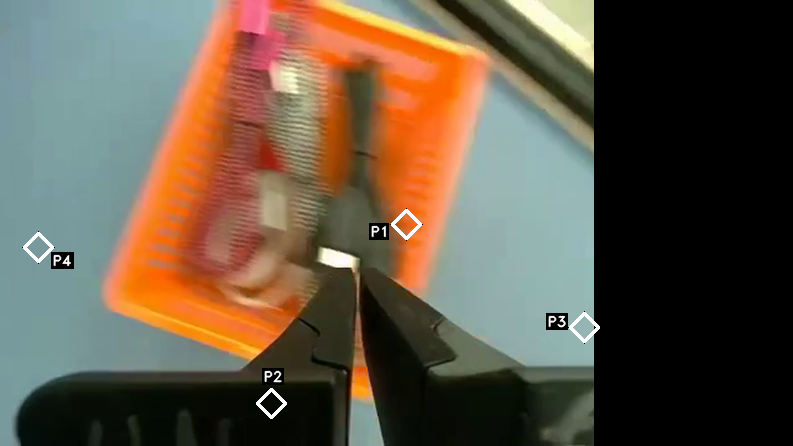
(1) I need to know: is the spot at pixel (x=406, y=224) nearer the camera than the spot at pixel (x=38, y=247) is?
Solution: Yes.
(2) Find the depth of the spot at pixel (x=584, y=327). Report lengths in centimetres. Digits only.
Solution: 20.1
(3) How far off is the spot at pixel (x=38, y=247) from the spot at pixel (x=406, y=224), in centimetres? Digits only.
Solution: 19.2
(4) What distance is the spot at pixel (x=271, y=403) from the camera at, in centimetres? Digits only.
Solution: 3.5
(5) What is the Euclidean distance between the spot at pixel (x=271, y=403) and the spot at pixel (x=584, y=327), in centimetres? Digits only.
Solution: 23.0
